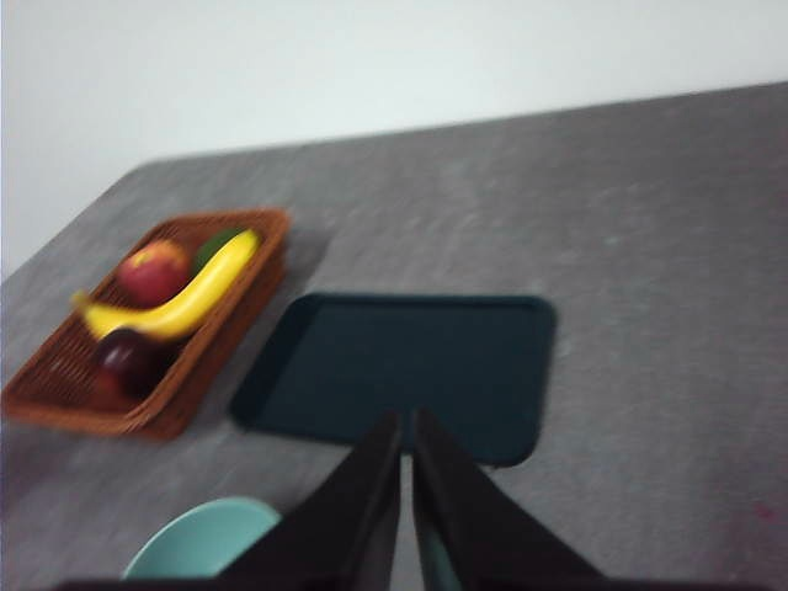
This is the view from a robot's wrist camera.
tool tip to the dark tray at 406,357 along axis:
12.6 inches.
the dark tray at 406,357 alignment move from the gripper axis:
Right by 0.1 inches, then down by 6.0 inches.
